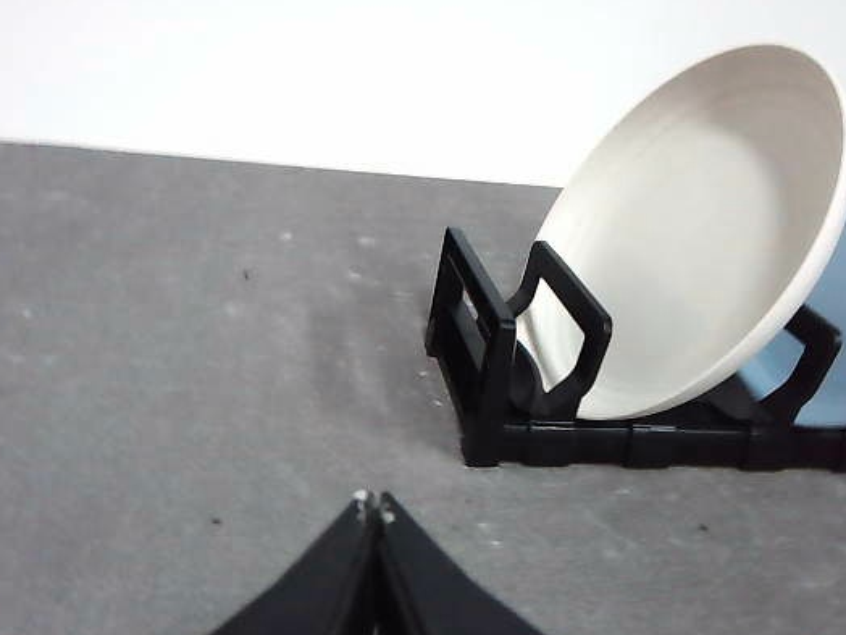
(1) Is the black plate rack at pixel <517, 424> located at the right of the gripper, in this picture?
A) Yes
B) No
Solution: A)
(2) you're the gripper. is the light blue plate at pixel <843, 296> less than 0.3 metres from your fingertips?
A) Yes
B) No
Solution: B)
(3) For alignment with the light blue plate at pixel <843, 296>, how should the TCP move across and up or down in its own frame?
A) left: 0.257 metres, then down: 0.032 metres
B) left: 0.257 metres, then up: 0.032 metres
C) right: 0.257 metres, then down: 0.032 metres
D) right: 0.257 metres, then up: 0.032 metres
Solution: C)
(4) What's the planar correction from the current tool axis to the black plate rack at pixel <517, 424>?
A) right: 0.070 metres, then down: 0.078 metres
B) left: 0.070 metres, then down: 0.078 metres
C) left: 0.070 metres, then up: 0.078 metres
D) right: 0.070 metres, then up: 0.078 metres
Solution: A)
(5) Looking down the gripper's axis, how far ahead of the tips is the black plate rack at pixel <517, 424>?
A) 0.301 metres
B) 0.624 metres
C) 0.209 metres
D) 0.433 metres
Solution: C)
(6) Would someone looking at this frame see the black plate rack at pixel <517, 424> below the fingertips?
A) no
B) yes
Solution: A)
